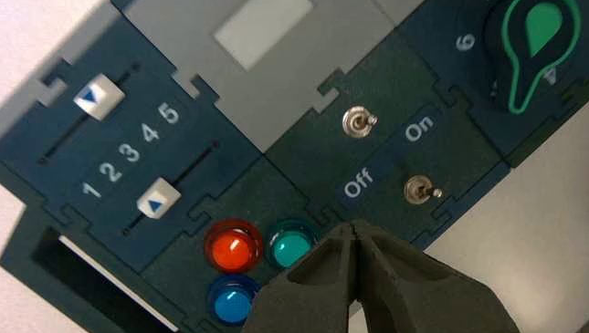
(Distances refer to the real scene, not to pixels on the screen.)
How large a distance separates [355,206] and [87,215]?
149 millimetres

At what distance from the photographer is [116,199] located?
0.732ft

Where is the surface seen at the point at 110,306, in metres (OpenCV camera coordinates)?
(-0.109, 0.084, 0.244)

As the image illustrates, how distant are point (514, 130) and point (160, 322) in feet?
0.82

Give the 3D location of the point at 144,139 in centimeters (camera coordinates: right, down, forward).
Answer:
(-7.9, -1.5, 21.8)

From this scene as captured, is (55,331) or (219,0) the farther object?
(55,331)

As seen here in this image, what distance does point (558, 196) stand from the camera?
0.31 m

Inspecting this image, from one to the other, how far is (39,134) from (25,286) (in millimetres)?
97

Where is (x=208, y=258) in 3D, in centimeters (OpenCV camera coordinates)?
(-4.8, 5.2, 22.8)

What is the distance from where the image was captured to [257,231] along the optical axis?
9.02 inches

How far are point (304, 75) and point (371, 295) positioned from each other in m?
0.13

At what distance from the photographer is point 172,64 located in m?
0.21

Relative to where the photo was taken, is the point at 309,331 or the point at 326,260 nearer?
the point at 309,331

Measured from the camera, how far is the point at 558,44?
7.61 inches

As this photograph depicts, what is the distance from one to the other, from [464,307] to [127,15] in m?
0.20

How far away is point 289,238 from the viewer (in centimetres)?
22.3

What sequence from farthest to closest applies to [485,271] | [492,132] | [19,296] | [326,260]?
[485,271] > [19,296] > [492,132] > [326,260]

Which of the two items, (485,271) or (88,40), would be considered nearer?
(88,40)

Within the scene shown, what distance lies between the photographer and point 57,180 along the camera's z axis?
0.22 m

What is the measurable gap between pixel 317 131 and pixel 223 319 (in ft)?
0.40

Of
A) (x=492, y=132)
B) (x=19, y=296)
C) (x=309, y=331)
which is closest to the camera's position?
(x=309, y=331)

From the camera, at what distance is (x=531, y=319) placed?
34.1cm

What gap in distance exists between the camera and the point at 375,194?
228 mm
